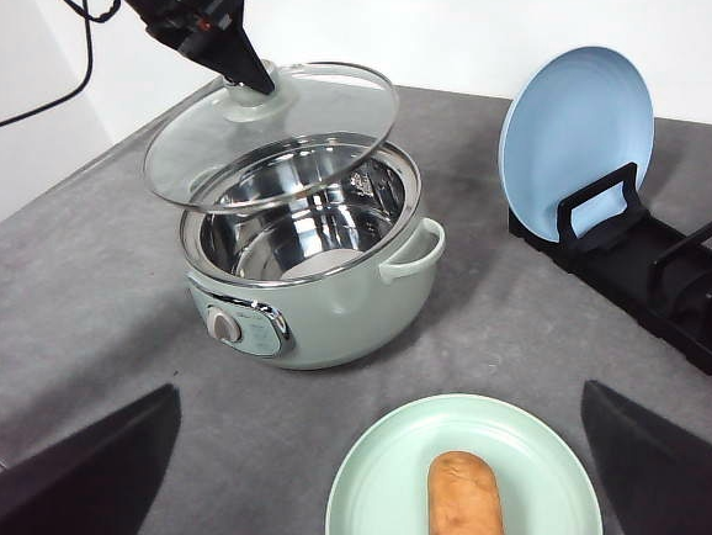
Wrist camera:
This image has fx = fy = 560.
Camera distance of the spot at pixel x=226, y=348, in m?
~0.605 m
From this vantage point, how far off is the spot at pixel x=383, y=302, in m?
~0.498 m
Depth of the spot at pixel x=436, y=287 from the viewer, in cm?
~61.0 cm
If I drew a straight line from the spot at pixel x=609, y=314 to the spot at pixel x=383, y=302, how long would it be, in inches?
~9.0 in
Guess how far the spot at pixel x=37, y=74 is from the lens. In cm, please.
~145.7 cm
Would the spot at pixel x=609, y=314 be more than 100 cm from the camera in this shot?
No
